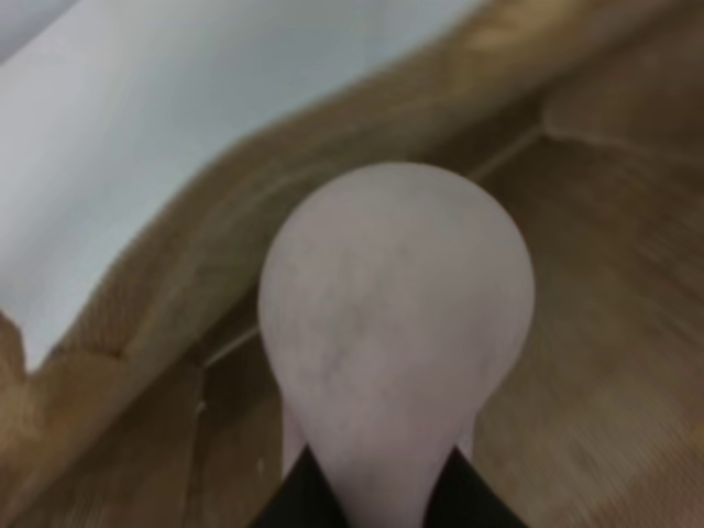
point (97, 136) distance to camera: 18.1 in
point (190, 124) distance to camera: 17.9 in
point (13, 167) distance to camera: 18.4 in
